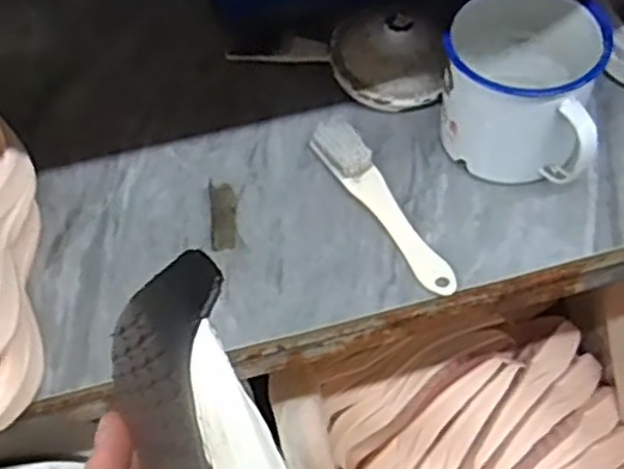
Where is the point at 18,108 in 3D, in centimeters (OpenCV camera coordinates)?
(-23.3, -9.8, 64.4)

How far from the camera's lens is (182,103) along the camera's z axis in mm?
642

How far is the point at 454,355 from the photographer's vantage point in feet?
3.467

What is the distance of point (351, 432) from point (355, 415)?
0.089ft

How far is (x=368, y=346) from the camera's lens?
0.531 m

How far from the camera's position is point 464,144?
0.570 metres

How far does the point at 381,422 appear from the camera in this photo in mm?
1009

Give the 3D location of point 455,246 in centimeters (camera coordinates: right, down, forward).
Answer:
(9.9, 0.9, 54.0)

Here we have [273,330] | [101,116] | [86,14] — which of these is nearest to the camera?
[273,330]

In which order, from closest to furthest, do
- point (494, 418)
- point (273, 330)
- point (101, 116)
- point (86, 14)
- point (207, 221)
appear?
point (273, 330), point (207, 221), point (101, 116), point (86, 14), point (494, 418)

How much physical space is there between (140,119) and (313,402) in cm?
41.5

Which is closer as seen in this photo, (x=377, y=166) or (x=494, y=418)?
(x=377, y=166)

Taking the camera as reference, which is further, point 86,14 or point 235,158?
point 86,14

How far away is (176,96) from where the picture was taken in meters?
0.647

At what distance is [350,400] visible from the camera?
102.5 centimetres

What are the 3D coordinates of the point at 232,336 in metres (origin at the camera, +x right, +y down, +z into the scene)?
(-0.052, 0.068, 0.517)

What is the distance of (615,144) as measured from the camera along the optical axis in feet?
1.925

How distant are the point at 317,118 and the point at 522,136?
0.159 metres

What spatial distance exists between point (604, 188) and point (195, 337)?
1.470ft

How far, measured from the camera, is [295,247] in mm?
547

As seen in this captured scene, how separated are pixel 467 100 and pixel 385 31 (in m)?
0.092

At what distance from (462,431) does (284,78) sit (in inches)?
21.73

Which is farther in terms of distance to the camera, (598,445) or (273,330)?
(598,445)
